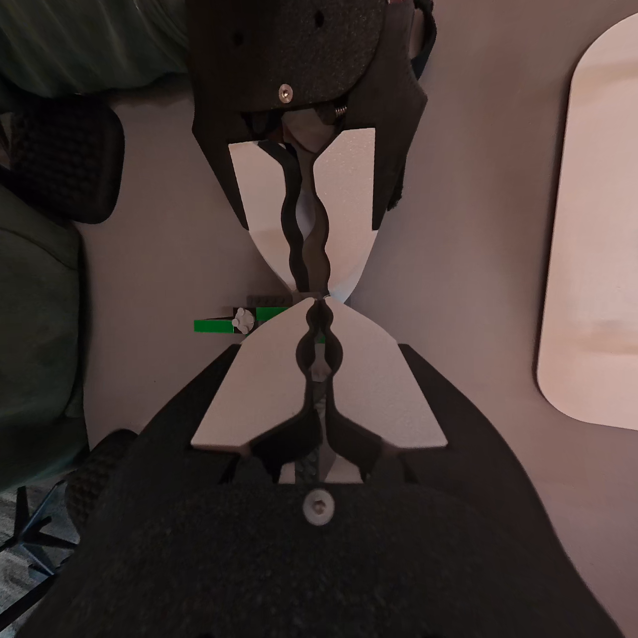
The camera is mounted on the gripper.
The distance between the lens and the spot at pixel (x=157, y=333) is 293 millimetres.
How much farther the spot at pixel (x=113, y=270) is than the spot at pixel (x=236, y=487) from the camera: 256 millimetres.
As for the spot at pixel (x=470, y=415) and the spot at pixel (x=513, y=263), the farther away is the spot at pixel (x=513, y=263).
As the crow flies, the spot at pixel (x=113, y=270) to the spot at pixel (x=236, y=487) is 349 millimetres.
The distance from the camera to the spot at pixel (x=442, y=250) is 190 millimetres.
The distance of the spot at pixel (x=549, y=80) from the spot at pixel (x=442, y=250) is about 111 millimetres.
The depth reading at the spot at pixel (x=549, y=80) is 161 millimetres.
